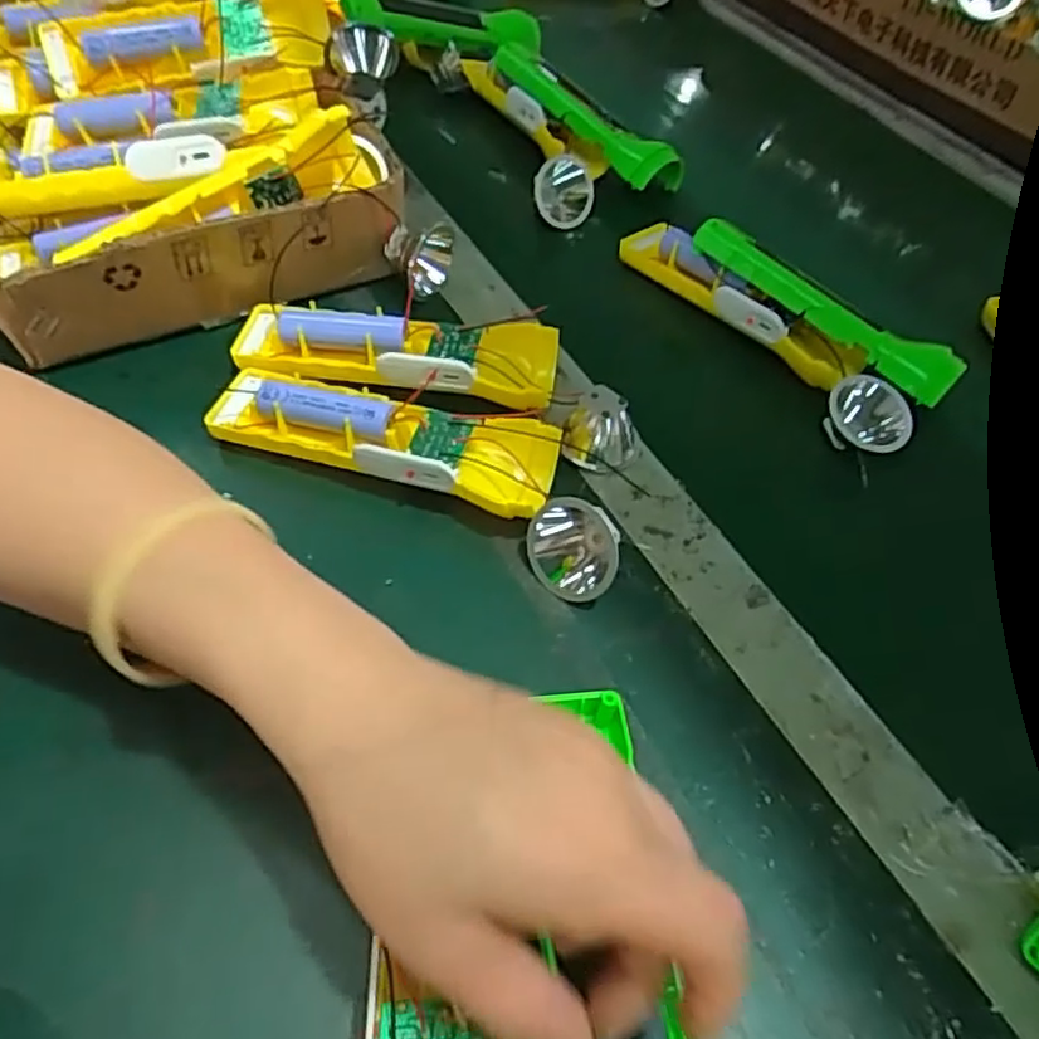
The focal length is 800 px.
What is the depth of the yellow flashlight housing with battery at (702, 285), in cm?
47.7
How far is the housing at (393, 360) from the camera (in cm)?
41.3
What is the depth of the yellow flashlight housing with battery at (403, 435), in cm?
37.8
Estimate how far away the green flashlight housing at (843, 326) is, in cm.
45.2
